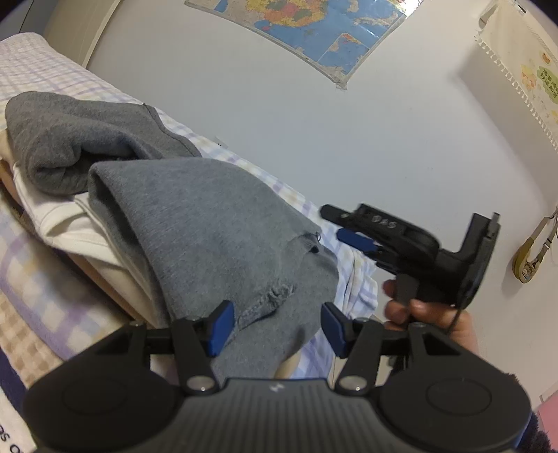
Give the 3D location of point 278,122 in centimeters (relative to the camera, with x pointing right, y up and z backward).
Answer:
(0.8, 55.2, -107.9)

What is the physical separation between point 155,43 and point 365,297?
156.5cm

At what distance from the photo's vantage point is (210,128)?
1.163 metres

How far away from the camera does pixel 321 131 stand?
105.2 cm

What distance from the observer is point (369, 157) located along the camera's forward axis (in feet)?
3.414

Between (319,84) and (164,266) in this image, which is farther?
(319,84)

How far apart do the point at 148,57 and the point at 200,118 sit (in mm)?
544

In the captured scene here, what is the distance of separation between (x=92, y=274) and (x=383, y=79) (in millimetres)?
1185

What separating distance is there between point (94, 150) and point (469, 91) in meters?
1.338

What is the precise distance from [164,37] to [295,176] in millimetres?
1083

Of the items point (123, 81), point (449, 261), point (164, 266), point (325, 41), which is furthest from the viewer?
point (123, 81)

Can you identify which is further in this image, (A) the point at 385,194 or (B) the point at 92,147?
(A) the point at 385,194

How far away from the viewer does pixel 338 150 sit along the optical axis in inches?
41.93

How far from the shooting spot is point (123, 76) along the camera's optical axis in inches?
43.40

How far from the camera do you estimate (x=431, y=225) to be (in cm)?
107.2

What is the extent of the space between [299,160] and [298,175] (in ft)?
0.231

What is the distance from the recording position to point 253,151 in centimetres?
116.6

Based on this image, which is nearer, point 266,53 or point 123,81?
point 266,53

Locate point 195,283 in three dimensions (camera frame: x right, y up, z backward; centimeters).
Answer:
(-4.5, -2.1, -13.7)

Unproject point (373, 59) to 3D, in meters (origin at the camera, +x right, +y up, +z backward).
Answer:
(0.416, 0.799, -0.853)

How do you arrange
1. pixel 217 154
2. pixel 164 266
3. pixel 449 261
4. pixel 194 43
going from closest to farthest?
pixel 164 266, pixel 449 261, pixel 217 154, pixel 194 43

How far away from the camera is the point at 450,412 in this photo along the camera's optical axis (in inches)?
1.62

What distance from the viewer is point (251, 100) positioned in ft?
3.487
